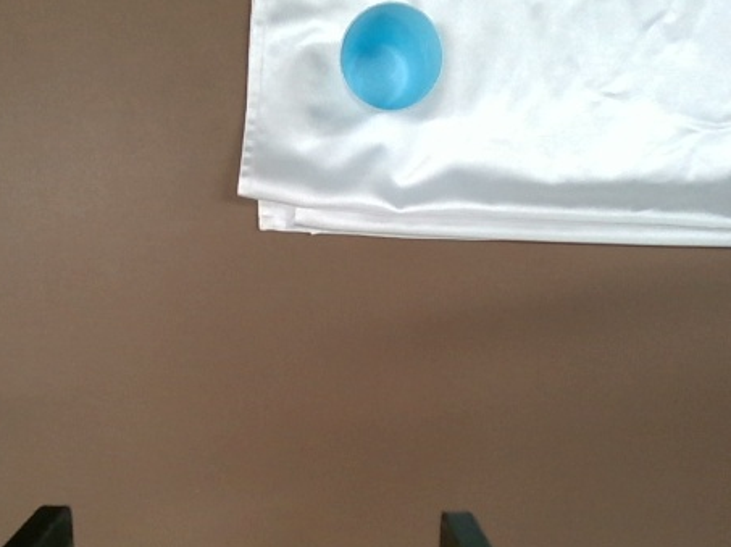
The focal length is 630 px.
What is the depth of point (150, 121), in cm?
54.0
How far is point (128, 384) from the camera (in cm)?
58.3
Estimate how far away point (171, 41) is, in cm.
52.9
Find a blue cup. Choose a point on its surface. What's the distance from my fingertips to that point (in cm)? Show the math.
Where the fingertips would meet: at (257, 540), depth ≈ 16.4 cm
Blue cup: at (391, 45), depth ≈ 48.6 cm
Forward = object depth - fingertip depth = 48.6 - 16.4 = 32.2 cm
Right of the fingertips ≈ 8.4 cm
Down from the fingertips ≈ -26.3 cm
Straight-line distance = √(forward² + right² + down²) = √(32.2² + 8.4² + (-26.3)²) = 42.4 cm
